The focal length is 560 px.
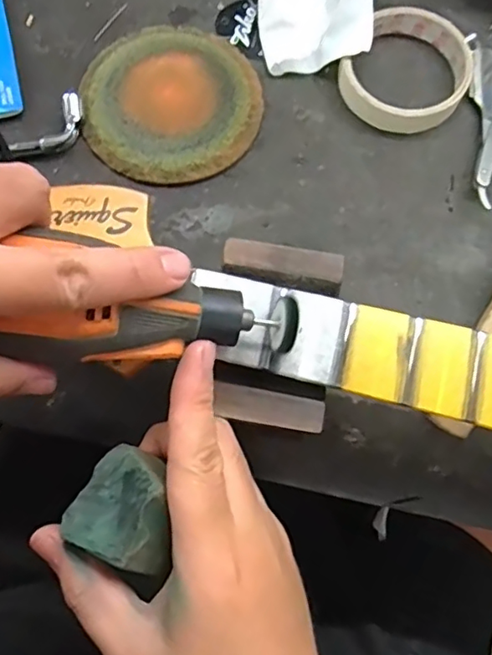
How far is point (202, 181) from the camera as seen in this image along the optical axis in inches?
14.35

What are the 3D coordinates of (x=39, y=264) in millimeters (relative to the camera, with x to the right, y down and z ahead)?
(-69, -21, 187)

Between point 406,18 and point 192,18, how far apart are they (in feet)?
0.49

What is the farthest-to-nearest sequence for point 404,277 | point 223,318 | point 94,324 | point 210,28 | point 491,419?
1. point 210,28
2. point 404,277
3. point 491,419
4. point 223,318
5. point 94,324

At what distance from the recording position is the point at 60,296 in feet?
0.64

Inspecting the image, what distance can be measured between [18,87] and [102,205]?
0.15 meters

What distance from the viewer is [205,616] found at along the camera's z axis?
225mm

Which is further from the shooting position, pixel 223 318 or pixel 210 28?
pixel 210 28

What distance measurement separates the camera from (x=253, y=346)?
264mm

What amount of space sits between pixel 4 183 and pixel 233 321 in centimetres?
10.4

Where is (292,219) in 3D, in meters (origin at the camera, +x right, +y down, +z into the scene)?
(0.030, -0.069, 0.362)

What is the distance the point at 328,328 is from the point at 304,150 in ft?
0.52

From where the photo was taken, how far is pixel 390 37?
40.4 cm

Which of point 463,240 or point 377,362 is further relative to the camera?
point 463,240

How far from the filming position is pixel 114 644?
0.776ft

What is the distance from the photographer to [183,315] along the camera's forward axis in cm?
23.3

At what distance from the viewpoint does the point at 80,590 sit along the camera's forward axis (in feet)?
0.79

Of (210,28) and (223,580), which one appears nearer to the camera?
(223,580)

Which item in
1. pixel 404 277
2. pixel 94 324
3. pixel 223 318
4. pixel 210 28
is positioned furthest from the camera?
pixel 210 28

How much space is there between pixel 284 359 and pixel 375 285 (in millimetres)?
114

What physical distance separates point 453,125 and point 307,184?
10.8cm

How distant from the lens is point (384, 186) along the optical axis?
1.209 ft

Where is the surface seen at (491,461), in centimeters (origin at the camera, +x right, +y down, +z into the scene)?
(13.9, 7.6, 32.4)
